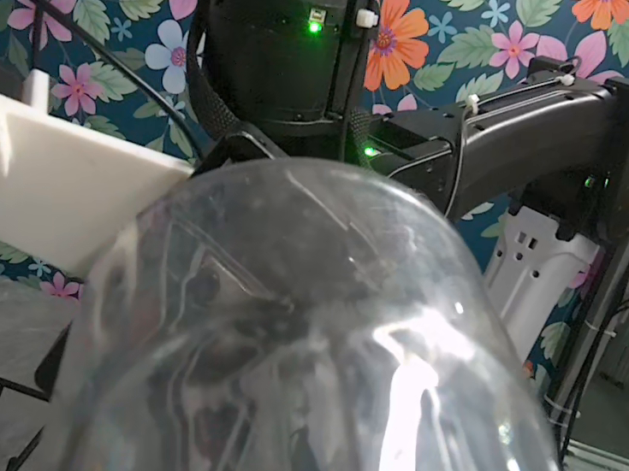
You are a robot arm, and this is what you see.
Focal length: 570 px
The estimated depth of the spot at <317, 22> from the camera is 0.23 meters.
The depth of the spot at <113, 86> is 0.76 meters.
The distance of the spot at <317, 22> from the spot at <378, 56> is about 0.53 meters.
